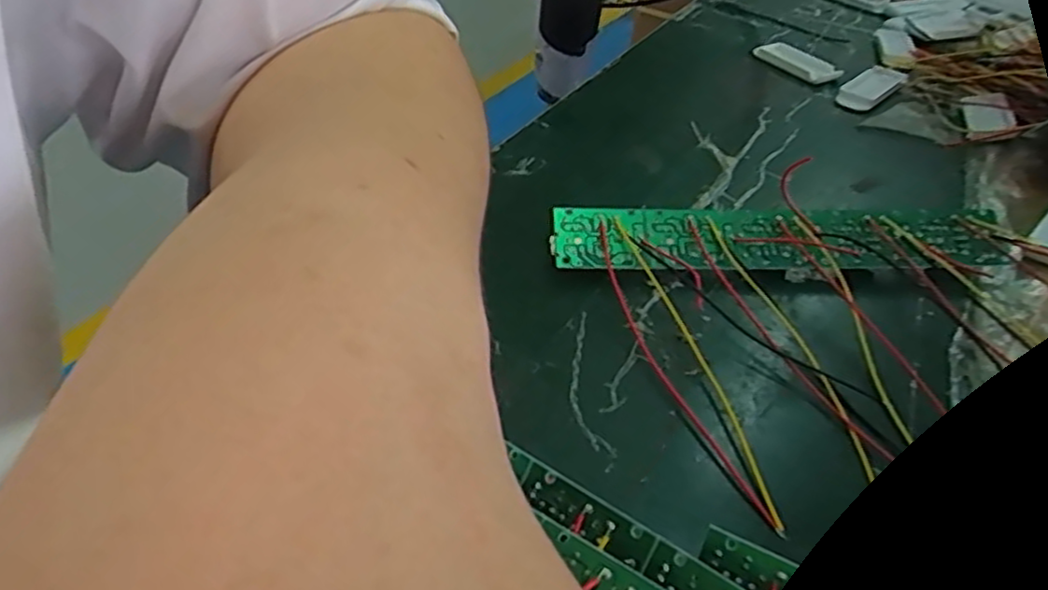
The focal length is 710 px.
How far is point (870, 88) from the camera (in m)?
0.417
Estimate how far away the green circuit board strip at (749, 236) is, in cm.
27.6
